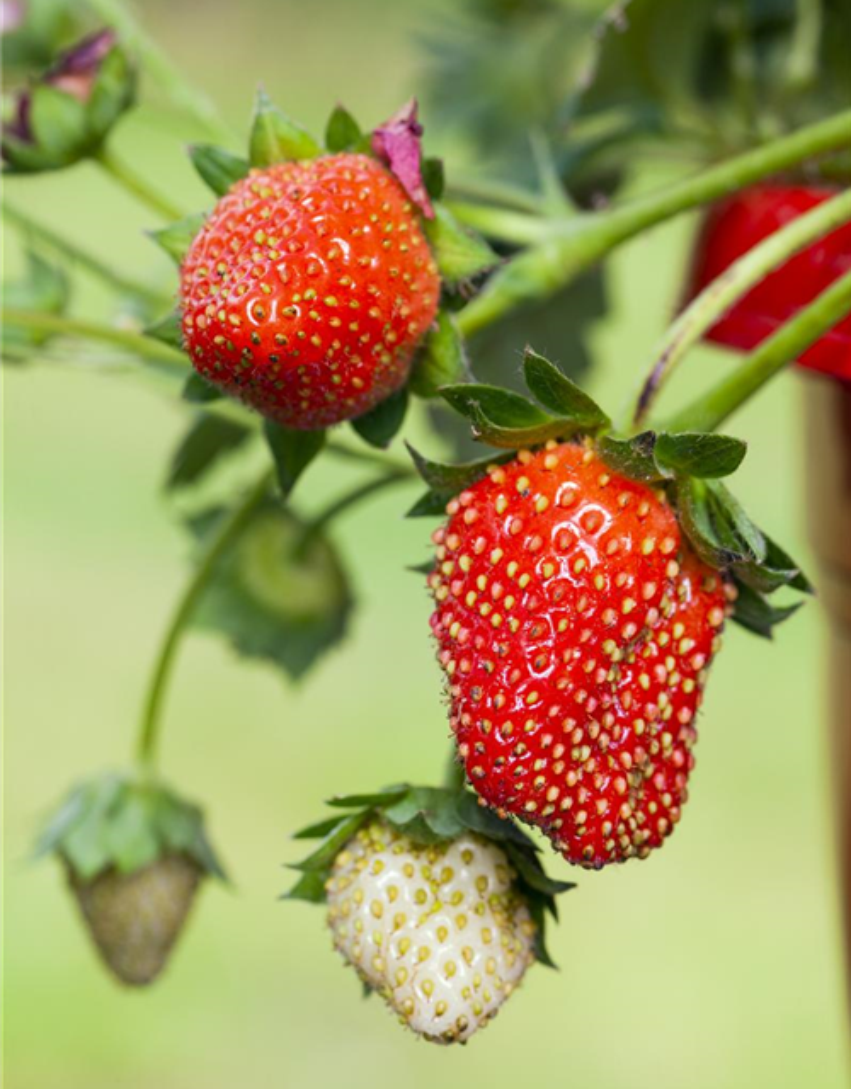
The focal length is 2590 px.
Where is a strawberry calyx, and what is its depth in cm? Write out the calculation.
Position in the image: (633, 461)
Edges: (443, 387), (811, 587)
Size in pixels = √((811 - 443)² + (587 - 387)²) = 419 px
Physical size ≈ 3.7 cm
Depth = focal length × physical size / size in pixels = 2590 × 3.7 / 419 = 22.9 cm
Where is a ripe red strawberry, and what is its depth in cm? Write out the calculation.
Position in the image: (576, 650)
Edges: (545, 450), (606, 861)
Size in pixels = √((606 - 545)² + (861 - 450)²) = 416 px
Physical size ≈ 3.7 cm
Depth = focal length × physical size / size in pixels = 2590 × 3.7 / 416 = 23.0 cm
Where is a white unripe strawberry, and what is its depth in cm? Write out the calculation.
Position in the image: (431, 926)
Edges: (351, 839), (501, 1004)
Size in pixels = √((501 - 351)² + (1004 - 839)²) = 223 px
Physical size ≈ 2.1 cm
Depth = focal length × physical size / size in pixels = 2590 × 2.1 / 223 = 24.4 cm
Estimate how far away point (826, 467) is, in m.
0.334
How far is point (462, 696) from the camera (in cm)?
22.9
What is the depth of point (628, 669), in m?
0.231
